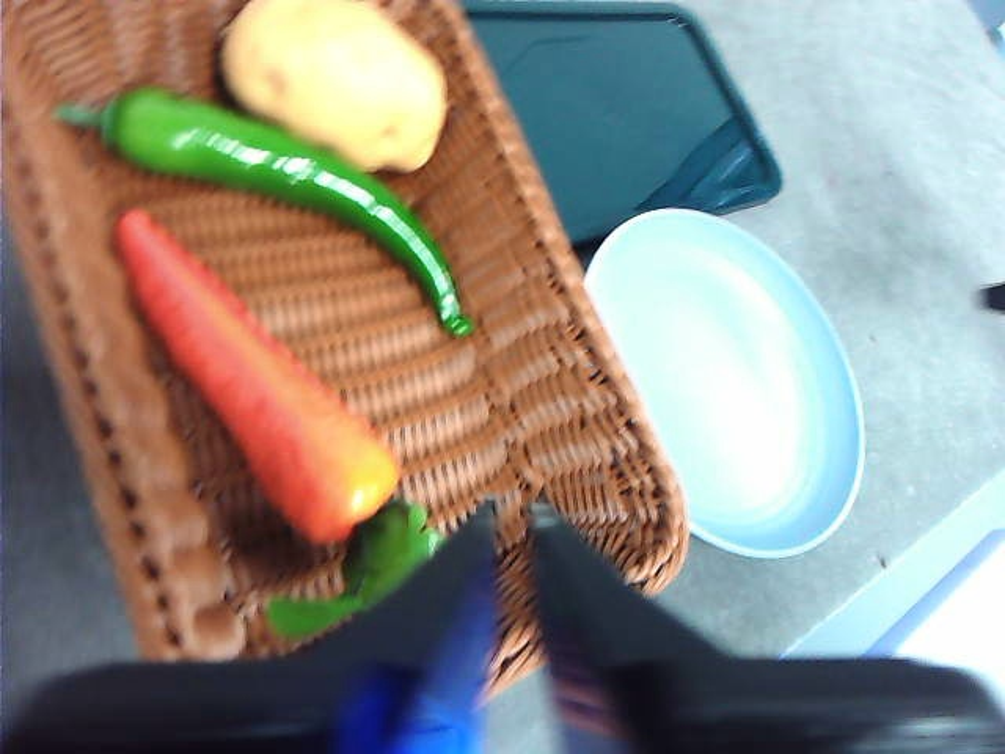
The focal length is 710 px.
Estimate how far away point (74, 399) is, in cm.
20.2
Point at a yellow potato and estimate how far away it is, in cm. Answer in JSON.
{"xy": [333, 79], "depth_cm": 28.2}
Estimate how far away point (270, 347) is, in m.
0.254
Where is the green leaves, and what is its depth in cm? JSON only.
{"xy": [369, 558], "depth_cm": 23.6}
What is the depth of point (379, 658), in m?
0.076
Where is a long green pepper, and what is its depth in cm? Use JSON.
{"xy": [299, 172], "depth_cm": 29.0}
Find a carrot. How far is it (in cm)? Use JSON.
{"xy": [253, 377], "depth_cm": 24.3}
